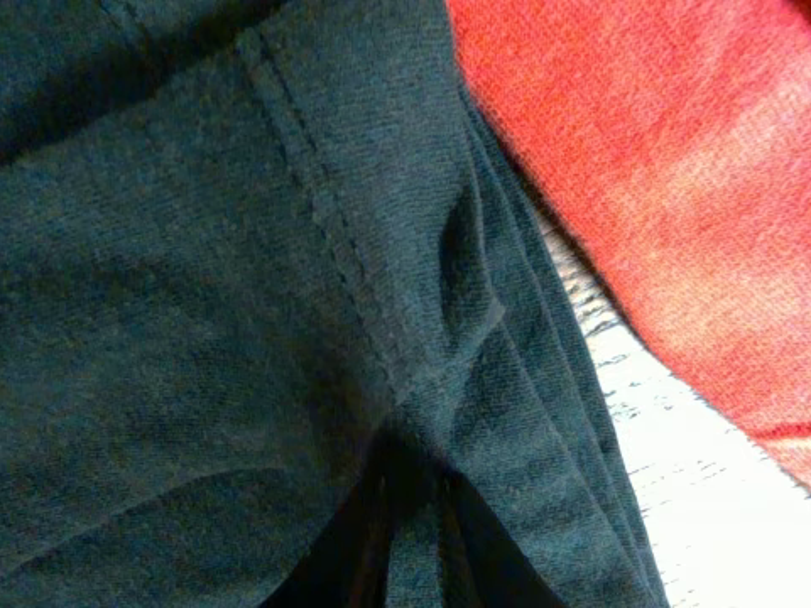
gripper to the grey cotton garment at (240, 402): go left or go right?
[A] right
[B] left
[B]
